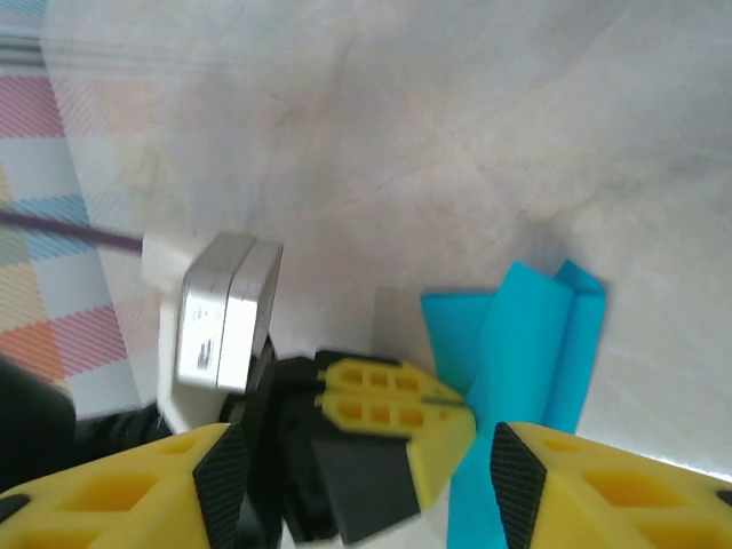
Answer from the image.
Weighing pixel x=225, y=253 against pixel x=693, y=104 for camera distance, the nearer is pixel x=693, y=104.
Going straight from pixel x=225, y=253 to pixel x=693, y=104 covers 136mm.
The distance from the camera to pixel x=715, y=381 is 122mm.
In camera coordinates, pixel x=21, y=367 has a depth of 159mm.
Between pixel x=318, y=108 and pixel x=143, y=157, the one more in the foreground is pixel x=318, y=108.
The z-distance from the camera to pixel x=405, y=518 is 170mm.
